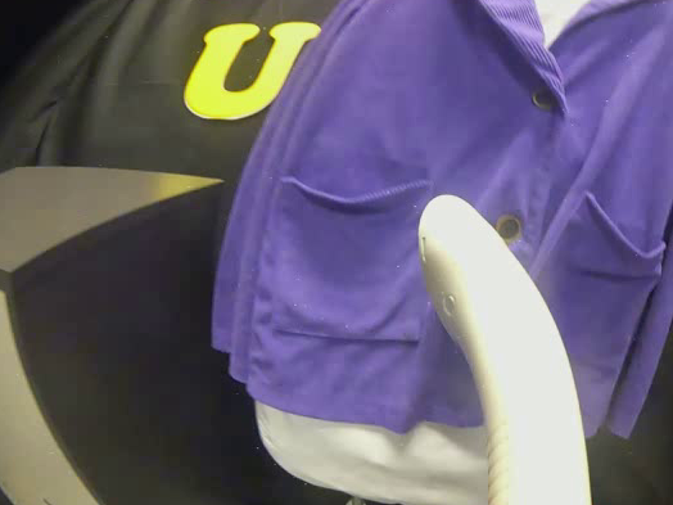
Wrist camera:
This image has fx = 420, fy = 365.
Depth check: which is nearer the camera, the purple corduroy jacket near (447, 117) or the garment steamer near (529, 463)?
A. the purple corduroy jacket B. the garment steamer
B
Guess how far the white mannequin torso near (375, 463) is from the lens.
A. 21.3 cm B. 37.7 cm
B
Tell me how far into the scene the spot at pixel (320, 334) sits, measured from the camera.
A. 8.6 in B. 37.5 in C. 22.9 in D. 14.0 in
D
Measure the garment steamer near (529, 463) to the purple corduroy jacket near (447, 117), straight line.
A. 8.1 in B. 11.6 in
B
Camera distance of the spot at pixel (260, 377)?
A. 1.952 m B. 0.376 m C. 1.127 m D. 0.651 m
B
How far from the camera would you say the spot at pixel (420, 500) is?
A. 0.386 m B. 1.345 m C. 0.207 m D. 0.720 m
A
